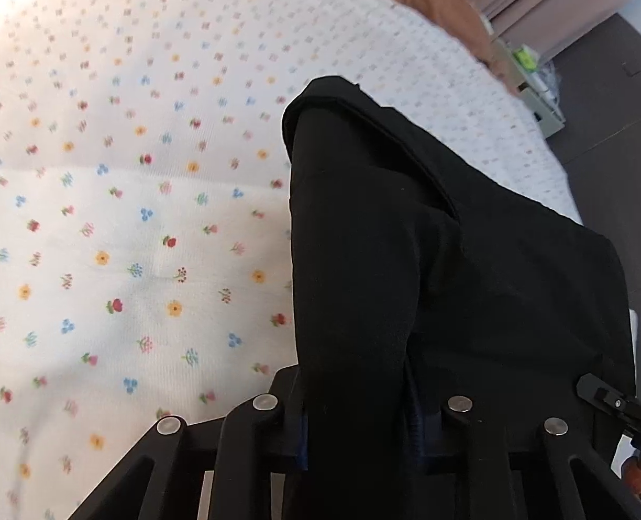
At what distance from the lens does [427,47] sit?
42.7 centimetres

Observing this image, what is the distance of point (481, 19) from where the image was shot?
0.561 metres

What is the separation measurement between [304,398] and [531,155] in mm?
584

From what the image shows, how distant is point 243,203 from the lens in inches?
7.09

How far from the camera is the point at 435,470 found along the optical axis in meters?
0.061

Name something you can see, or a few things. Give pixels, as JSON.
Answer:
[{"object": "large black garment", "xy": [409, 261]}]

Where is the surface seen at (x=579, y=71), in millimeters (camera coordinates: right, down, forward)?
(1342, -1028, 1083)

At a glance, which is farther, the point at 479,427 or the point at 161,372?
the point at 161,372

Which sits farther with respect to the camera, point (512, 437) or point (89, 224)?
point (89, 224)

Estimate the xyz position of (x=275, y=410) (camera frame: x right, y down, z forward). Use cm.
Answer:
(-1.2, 3.8, 7.6)

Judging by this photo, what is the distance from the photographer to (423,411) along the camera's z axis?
0.240 ft

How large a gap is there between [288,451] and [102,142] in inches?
7.41

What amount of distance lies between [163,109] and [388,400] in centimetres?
21.1

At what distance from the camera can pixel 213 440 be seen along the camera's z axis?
68 mm

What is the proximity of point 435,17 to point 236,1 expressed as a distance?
0.419 m

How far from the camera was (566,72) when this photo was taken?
115.3 cm

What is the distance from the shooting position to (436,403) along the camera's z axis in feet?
0.248

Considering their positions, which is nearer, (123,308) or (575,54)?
(123,308)
